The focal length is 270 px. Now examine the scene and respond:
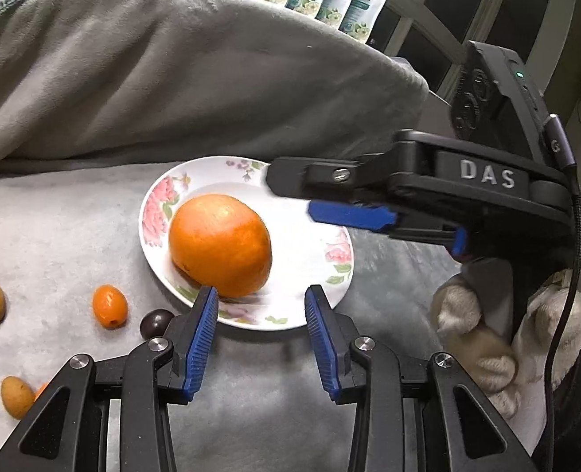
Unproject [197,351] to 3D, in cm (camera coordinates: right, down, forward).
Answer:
(-2.9, 3.8, 7.9)

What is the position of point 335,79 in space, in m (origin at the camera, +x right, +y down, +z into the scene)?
(0.061, -0.193, 0.296)

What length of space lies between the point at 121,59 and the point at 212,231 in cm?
17.7

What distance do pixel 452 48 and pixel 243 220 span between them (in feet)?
6.33

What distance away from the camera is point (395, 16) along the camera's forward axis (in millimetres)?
987

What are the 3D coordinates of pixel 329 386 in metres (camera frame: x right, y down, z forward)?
(0.013, 0.046, 0.074)

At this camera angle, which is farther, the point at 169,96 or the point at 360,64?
the point at 360,64

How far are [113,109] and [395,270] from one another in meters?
0.34

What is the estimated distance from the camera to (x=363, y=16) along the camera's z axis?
0.39 m

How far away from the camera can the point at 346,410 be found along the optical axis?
16.4 centimetres

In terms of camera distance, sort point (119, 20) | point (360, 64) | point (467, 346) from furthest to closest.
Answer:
point (360, 64) > point (119, 20) > point (467, 346)

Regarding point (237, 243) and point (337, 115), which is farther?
point (337, 115)

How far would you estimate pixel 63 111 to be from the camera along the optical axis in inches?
6.33

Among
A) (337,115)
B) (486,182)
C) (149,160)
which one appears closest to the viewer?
(486,182)

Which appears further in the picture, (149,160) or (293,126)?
(293,126)

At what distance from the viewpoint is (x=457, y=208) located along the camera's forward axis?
80mm

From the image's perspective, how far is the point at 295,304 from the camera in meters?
0.19

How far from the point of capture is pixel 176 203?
214 mm

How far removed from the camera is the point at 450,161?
0.07 meters

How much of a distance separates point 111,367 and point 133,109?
22.8cm

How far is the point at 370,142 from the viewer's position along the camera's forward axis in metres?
0.41

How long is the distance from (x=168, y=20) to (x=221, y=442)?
312 millimetres

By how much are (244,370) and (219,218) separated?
0.10m
